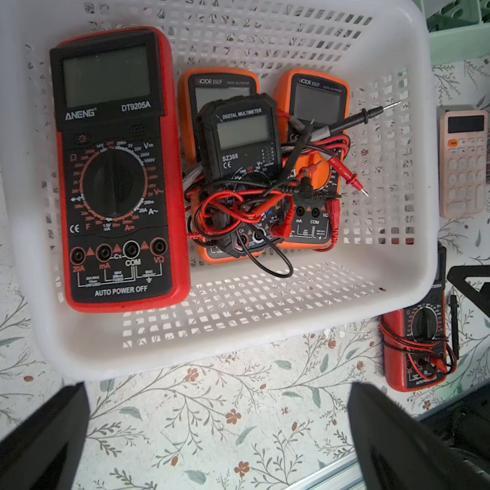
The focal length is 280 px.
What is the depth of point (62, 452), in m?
0.086
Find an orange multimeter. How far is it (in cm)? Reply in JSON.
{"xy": [312, 94], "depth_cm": 29.3}
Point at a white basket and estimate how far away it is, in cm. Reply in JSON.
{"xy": [357, 35], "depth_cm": 27.0}
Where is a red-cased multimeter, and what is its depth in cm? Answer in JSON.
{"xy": [121, 194], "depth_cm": 18.9}
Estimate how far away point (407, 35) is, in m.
0.261
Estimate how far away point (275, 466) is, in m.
0.347
